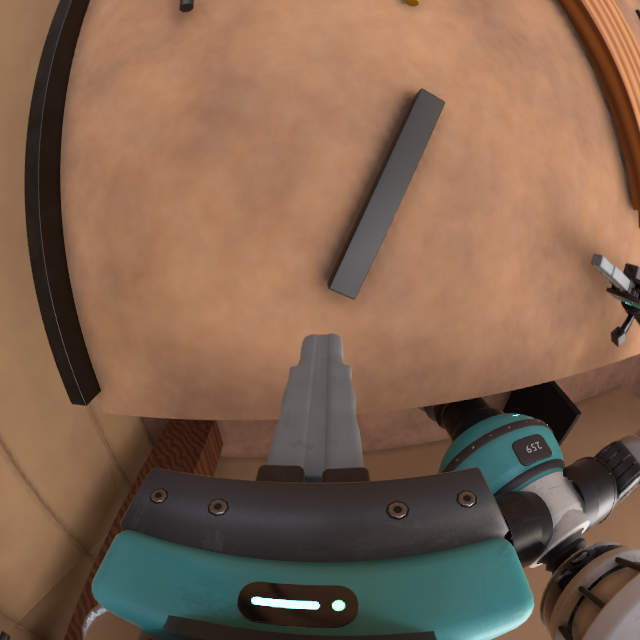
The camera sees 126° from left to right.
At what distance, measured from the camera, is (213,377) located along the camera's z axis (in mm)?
391

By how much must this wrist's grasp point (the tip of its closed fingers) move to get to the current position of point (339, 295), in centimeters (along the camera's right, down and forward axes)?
(2.3, -4.6, 19.4)

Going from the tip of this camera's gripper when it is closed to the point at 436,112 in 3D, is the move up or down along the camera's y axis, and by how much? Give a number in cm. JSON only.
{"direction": "up", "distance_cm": 26.5}

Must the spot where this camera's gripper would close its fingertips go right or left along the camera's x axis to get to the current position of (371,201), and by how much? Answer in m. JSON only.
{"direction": "right", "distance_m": 0.056}

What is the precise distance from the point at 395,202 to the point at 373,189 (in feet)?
0.095

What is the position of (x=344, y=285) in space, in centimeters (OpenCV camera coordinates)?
(2.8, -4.0, 33.2)

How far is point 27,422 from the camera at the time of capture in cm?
60.7

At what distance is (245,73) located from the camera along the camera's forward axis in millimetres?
261

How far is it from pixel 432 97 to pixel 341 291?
0.271 m

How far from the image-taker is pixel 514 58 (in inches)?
9.69

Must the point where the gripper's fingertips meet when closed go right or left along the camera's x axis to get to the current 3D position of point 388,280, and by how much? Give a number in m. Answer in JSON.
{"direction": "right", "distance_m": 0.085}

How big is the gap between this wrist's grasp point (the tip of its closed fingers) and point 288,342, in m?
0.216

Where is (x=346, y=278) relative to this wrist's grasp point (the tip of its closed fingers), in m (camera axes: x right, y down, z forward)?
(0.029, -0.063, 0.162)

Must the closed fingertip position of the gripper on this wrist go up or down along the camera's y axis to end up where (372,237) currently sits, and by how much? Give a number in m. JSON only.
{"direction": "up", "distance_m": 0.109}

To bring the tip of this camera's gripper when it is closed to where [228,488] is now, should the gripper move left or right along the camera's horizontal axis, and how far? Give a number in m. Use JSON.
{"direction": "left", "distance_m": 0.022}

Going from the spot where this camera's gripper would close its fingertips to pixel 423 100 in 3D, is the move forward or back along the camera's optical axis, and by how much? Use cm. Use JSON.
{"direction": "forward", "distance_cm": 9.4}

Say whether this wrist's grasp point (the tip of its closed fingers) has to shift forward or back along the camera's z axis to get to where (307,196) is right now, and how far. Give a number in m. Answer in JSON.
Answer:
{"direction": "forward", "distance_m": 0.153}

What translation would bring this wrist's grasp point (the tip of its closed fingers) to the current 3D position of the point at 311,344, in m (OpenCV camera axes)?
(-0.006, -0.003, -0.017)

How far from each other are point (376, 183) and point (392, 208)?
3.4cm

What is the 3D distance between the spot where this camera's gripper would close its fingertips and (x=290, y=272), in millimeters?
199
